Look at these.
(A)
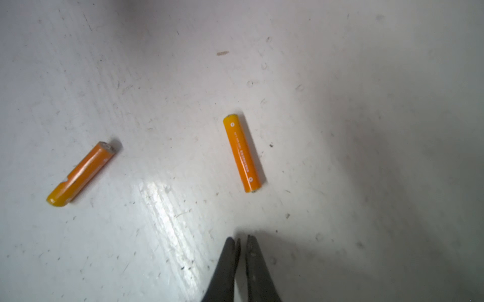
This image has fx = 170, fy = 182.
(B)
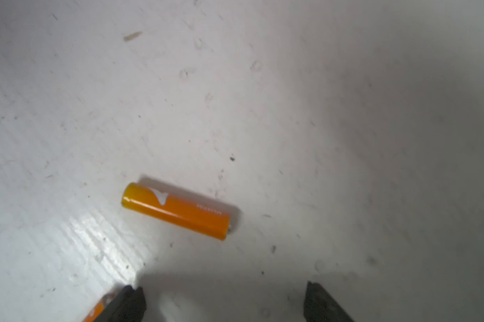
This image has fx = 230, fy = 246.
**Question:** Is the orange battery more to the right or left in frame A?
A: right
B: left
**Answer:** B: left

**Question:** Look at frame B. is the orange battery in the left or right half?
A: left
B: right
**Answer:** A: left

